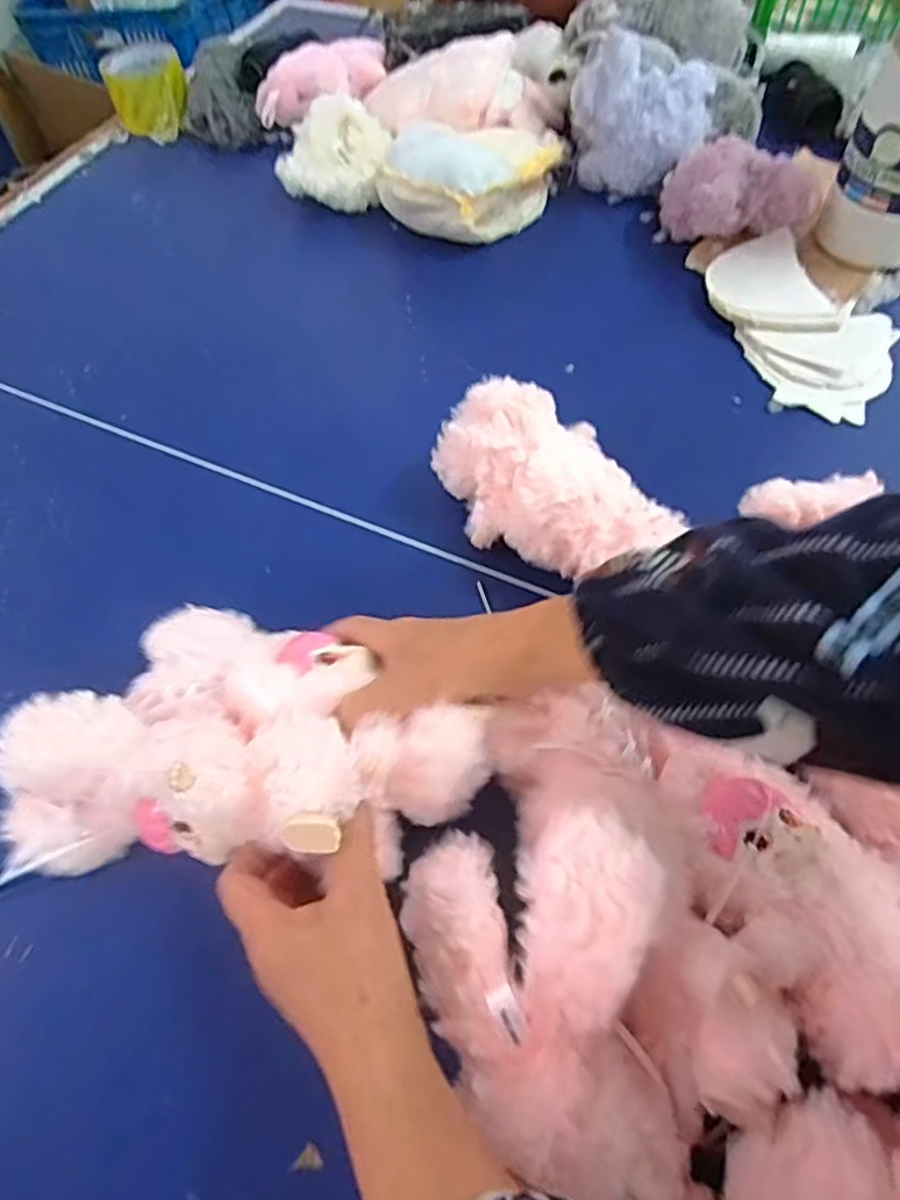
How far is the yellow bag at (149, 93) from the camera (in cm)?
79.7
